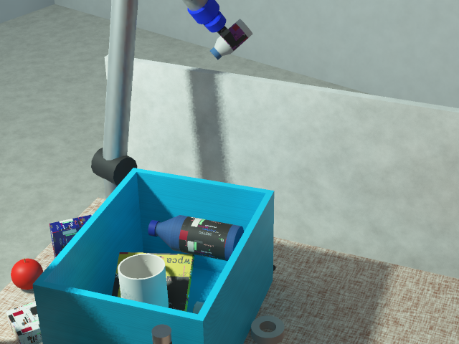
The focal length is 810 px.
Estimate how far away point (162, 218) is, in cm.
169.5
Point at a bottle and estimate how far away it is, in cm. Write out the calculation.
Location: (198, 236)
Edge pixels: (191, 253), (198, 218)
Size in pixels = √((198 − 191)² + (253 − 218)²) = 36 px
Actual size ≈ 6.6 cm
Depth = focal length × actual size / size in pixels = 810 × 6.6 / 36 = 148.5 cm
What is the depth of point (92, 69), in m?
4.808
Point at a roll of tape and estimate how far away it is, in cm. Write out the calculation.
Location: (267, 325)
Edge pixels: (251, 329), (284, 329)
Size in pixels = 284 − 251 = 33 px
Actual size ≈ 6.2 cm
Depth = focal length × actual size / size in pixels = 810 × 6.2 / 33 = 152.2 cm
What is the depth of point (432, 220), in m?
1.780
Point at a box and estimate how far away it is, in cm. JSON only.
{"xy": [25, 323], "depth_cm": 155.0}
